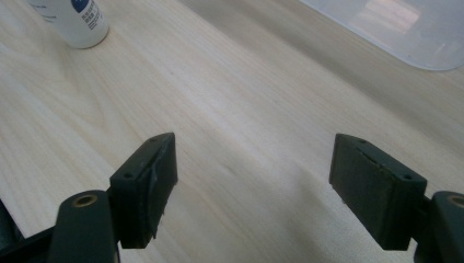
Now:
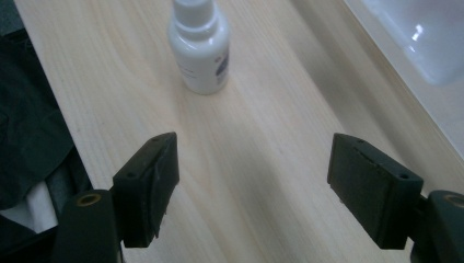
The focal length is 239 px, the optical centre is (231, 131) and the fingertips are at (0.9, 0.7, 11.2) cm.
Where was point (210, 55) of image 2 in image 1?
out of view
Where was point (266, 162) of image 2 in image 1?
[159, 88]
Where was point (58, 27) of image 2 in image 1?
out of view
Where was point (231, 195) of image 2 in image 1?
[129, 124]
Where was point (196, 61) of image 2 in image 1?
out of view
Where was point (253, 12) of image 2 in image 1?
out of view
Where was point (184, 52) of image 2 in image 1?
out of view
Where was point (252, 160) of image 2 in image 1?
[144, 88]
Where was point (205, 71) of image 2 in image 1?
[61, 7]
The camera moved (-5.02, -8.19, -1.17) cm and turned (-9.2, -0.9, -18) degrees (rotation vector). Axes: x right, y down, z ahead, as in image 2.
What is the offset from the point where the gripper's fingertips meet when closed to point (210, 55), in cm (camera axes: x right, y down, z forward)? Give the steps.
In image 1: out of view, so can't triangulate
Estimated depth ~ 12.0 cm
Right of the camera = (x - centre x) * depth / focal length = (210 - 231) * 12.0 / 239 = -1.1 cm
Down from the camera = (y - centre y) * depth / focal length = (55 - 131) * 12.0 / 239 = -3.8 cm
Offset = (right, down, depth) - fingertips = (-1.1, -3.8, 12.0) - (0.9, 0.7, 11.2) = (-2.0, -4.5, 0.8) cm
Between the fingers? no
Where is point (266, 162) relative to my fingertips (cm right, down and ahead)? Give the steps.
In image 1: (159, 88)
Lens distortion: small
With the camera's turn undone = (159, 88) rotated by (9.2, 0.9, 18) degrees = (183, 27)
Disparity in y = 27 - 162 = -135 px
Pixels from centre = 27 - 131 = -104 px
Depth = (focal length * move down - pixels from centre * move ahead) / disparity = (239 * (-8.19) - (-104) * (-1.17)) / (-135) = (-1957.41 - 121.68) / (-135) = -2079.09 / (-135) = 15.4 cm
Right of the camera = (x - centre x) * depth / focal length = (266 - 231) * 15.4 / 239 = 2.3 cm
Down from the camera = (y - centre y) * depth / focal length = (162 - 131) * 15.4 / 239 = 2.0 cm
Offset = (right, down, depth) - fingertips = (2.3, 2.0, 15.4) - (0.9, 0.7, 11.2) = (1.4, 1.3, 4.2) cm
Between the fingers? no
